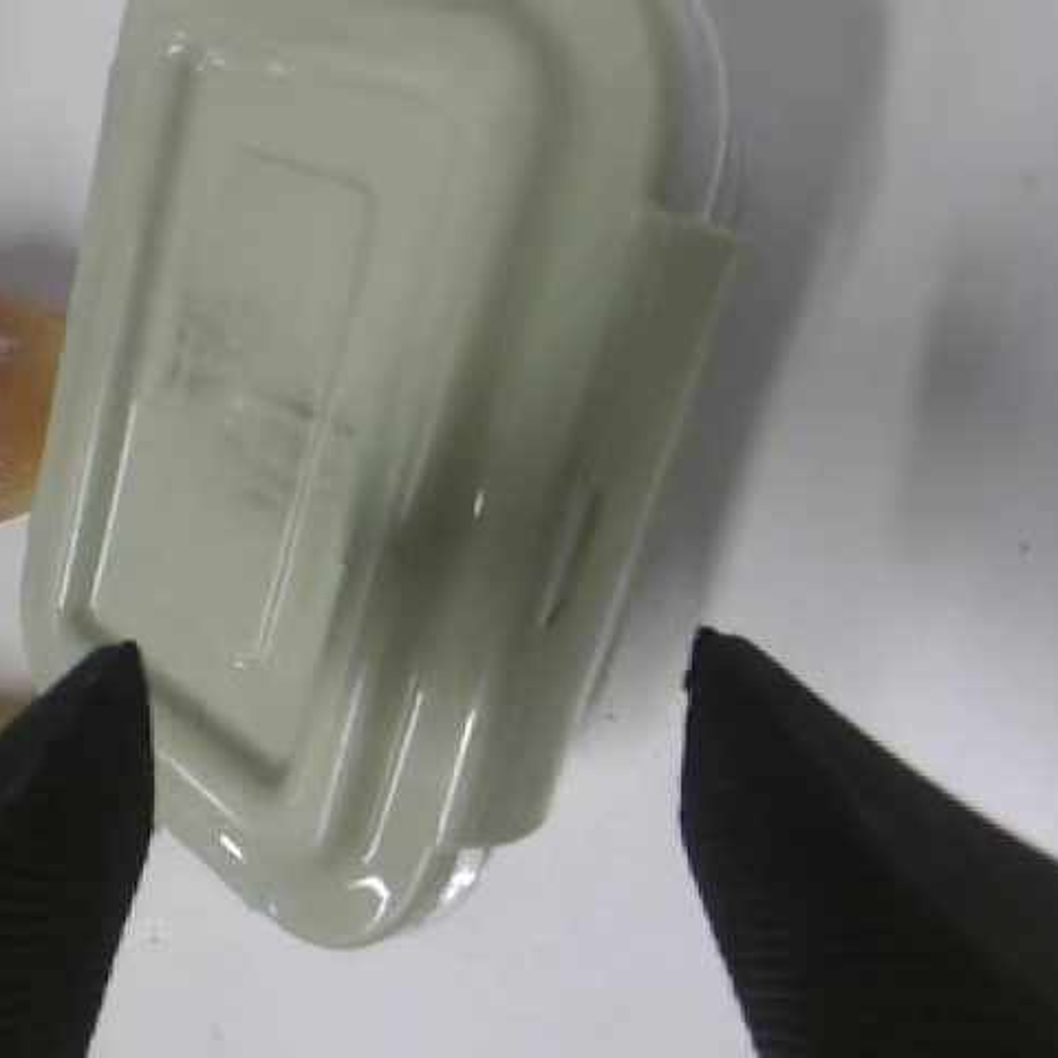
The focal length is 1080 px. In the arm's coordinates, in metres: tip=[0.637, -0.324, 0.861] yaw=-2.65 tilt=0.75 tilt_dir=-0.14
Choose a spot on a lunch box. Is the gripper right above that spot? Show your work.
Lunch box: at (375, 441)
Spot straight below the gripper: (533, 678)
Offset right in the image ~ -0.018 m
Offset up in the image ~ 0.031 m
Image right, in the arm's axes = (cos(yaw), sin(yaw)) = (cos(-2.65), sin(-2.65)) = (-0.882, -0.472)
Image up, in the arm's axes = (-sin(yaw), cos(yaw)) = (0.472, -0.882)
Move = offset right * image right + offset up * image up = -0.018 * (-0.882, -0.472) + 0.031 * (0.472, -0.882) = (0.031, -0.019) m
Target = tip + move = (0.637, -0.324) + (0.031, -0.019) = (0.668, -0.343) m
Length of the move = sqrt(0.031**2 + (-0.019)**2) = 0.036 m
Lined up (within 0.02 m)? 0.036 >= 0.02, so no
